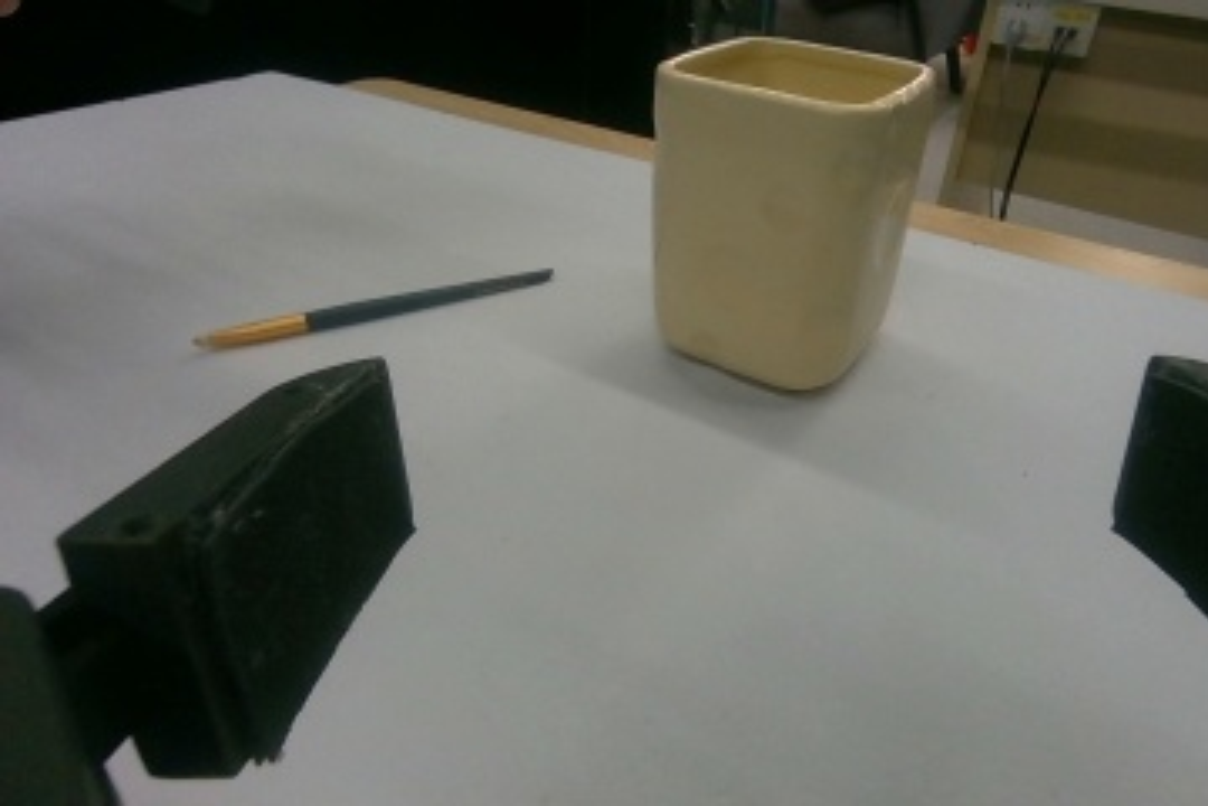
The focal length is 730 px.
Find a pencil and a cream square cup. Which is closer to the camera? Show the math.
Pencil: at (290, 327), depth ≈ 30.1 cm
Cream square cup: at (793, 119), depth ≈ 22.2 cm
Compare the depths: 22.2 < 30.1
Closer: cream square cup
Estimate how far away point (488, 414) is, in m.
0.27
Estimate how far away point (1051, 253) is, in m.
0.45
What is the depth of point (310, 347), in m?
0.30
